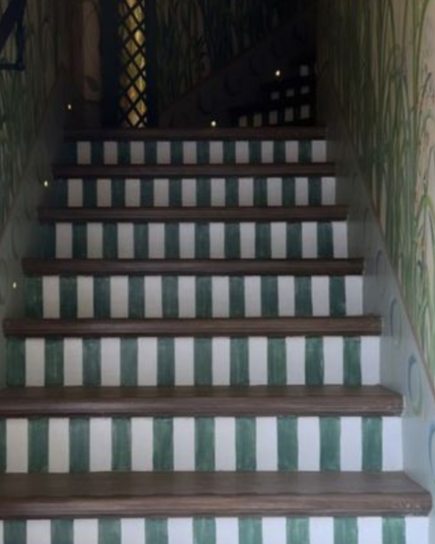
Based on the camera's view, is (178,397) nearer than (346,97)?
Yes

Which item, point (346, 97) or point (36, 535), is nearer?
point (36, 535)

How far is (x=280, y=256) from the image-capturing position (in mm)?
3658

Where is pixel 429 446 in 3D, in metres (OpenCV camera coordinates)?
(0.51, 0.42, 2.29)

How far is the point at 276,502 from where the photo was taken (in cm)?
228

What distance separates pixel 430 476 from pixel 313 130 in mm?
2382

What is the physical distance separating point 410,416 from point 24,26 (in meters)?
1.91

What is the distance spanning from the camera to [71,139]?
4425 mm

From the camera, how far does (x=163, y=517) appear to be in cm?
228

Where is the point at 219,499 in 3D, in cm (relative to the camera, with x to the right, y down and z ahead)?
(0, 55, 228)

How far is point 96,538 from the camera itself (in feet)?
7.45

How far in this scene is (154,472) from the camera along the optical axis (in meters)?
2.58

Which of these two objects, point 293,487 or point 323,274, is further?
point 323,274

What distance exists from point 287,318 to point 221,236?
73 centimetres

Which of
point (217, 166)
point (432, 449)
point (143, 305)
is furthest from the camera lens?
point (217, 166)

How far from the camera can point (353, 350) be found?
297 centimetres

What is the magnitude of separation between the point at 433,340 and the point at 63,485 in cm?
101

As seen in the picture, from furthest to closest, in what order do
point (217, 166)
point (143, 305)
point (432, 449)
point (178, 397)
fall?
1. point (217, 166)
2. point (143, 305)
3. point (178, 397)
4. point (432, 449)

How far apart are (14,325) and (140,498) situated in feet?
2.95

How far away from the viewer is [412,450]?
248 centimetres

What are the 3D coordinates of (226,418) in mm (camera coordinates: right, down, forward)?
(25, 404, 2611)

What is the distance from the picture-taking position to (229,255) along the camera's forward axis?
3.67 metres

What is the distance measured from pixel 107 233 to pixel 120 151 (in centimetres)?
84
